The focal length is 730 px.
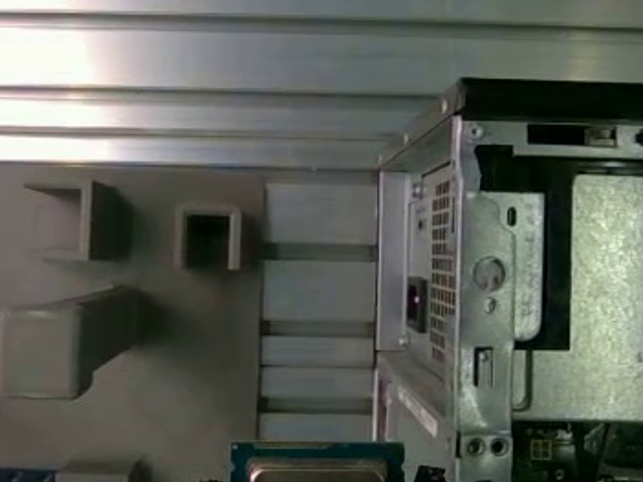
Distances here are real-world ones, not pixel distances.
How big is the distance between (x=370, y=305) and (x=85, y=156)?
0.17 meters

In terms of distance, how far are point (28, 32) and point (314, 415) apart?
0.827 feet

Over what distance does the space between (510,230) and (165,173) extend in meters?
0.21

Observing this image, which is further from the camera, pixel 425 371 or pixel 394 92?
pixel 394 92

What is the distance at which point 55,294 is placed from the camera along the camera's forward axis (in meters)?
0.36

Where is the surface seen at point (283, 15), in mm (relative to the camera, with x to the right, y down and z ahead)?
(-21, -120, 383)

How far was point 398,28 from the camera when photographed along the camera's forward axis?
1.269 feet

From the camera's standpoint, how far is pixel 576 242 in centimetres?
22.7

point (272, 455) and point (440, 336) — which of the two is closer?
point (272, 455)

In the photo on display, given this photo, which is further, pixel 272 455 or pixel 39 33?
pixel 39 33

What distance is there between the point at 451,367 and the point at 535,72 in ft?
0.75

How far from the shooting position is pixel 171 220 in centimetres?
37.1

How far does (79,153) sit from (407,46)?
18.2 cm

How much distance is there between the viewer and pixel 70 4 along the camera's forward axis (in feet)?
1.23

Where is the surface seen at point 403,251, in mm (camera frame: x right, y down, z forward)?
(41, 5, 370)

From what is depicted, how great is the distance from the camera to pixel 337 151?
0.38 metres

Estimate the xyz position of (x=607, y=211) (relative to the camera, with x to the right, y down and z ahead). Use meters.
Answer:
(0.087, -0.009, 0.228)

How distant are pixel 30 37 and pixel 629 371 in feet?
1.06

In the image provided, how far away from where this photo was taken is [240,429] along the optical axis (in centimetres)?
37.2

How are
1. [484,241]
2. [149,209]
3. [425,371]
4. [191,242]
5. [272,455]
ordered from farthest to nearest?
[149,209]
[191,242]
[425,371]
[484,241]
[272,455]

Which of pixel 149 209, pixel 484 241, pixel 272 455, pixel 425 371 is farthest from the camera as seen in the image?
pixel 149 209

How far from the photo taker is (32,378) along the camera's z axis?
228 millimetres

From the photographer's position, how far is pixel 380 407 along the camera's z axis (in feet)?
1.20
